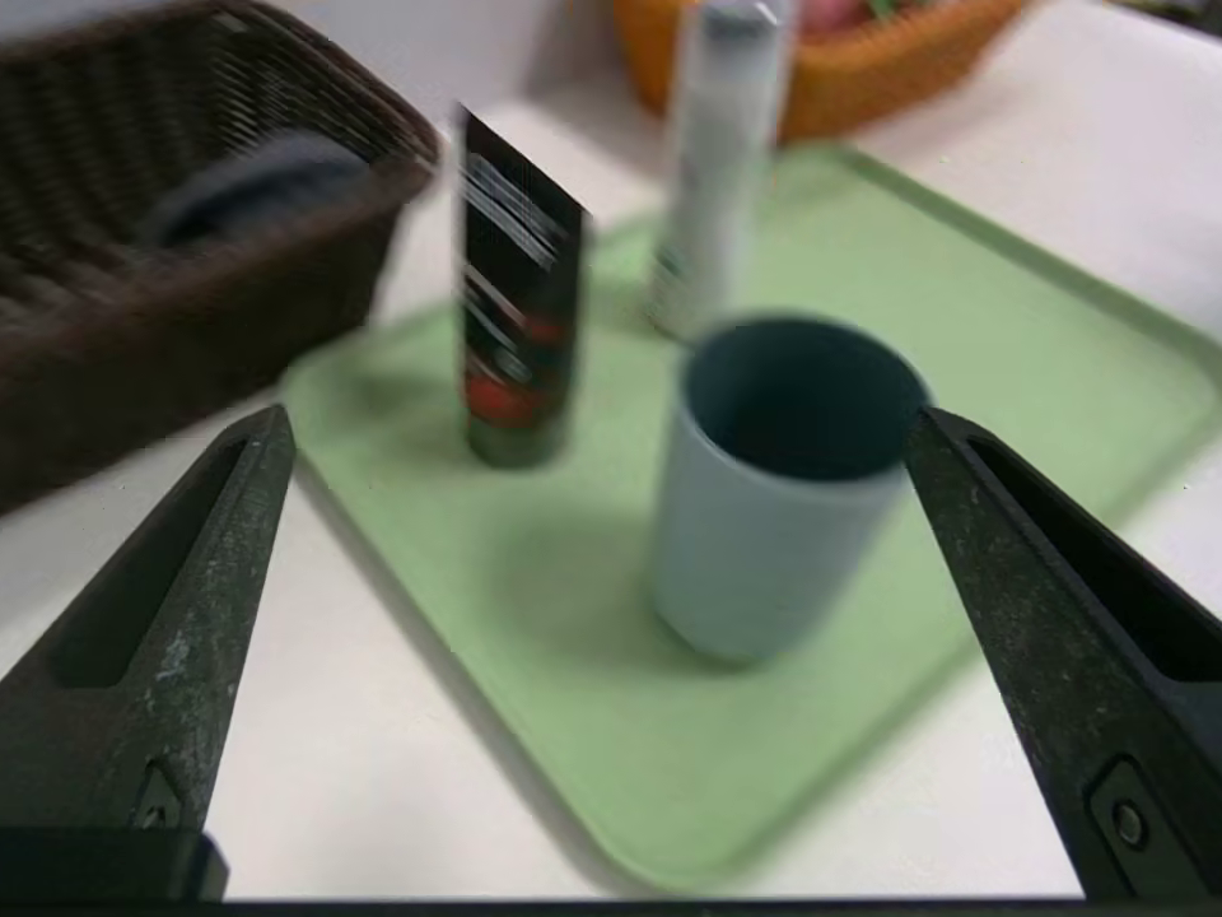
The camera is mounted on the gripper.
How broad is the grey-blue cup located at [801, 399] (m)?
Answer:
0.060 m
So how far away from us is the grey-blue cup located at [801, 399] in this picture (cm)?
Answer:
26.4 cm
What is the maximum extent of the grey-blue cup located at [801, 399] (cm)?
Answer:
11.8 cm
